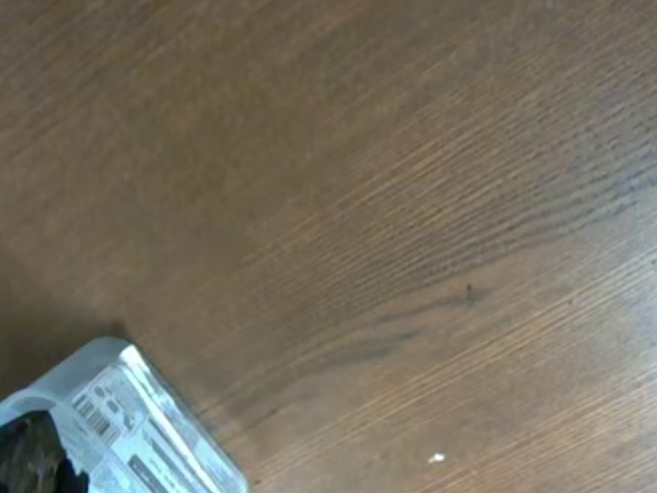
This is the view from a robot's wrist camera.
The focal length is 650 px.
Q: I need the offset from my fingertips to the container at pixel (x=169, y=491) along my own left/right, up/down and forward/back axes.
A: Left 0.085 meters, down 0.145 meters, forward 0.122 meters.
